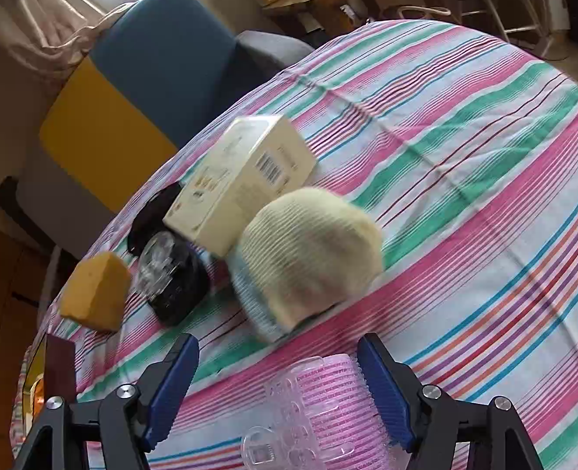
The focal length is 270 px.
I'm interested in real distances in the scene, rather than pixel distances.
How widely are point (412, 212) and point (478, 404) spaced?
0.099 metres

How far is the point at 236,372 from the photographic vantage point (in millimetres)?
138

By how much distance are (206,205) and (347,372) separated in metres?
0.114

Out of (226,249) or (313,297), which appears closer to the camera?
(313,297)

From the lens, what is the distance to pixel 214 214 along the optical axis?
147mm

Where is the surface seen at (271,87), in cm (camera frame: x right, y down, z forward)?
(-1.9, -17.9, 29.1)

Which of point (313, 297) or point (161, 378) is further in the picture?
point (313, 297)

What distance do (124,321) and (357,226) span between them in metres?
0.249

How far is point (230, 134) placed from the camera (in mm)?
175

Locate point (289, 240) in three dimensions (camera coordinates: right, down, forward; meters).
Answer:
(0.000, 0.002, 0.117)

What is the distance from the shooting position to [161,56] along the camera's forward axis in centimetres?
60.3

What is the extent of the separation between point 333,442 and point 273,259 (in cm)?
8.1

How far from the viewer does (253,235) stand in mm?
128

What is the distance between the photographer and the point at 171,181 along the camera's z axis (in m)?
0.302

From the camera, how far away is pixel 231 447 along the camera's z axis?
113 mm

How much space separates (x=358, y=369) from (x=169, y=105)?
855 millimetres

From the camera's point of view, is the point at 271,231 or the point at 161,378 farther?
the point at 271,231

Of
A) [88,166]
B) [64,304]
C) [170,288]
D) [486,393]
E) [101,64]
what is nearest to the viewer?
[486,393]

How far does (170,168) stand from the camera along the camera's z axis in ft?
1.064

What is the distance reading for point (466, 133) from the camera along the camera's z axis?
13.5 cm

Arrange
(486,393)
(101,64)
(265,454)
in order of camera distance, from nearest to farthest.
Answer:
(486,393) → (265,454) → (101,64)

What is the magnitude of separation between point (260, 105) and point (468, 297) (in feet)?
0.905

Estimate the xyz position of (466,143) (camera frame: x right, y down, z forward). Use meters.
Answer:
(0.109, -0.059, 0.132)
